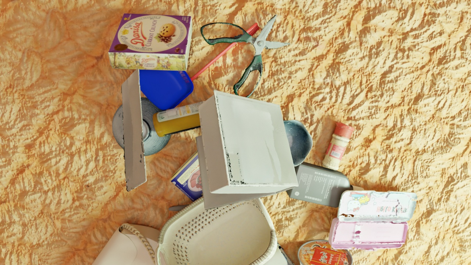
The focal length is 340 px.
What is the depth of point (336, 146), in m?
0.760
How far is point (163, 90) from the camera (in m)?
0.699
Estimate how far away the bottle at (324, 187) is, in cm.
79.4
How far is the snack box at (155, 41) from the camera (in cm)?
68.6
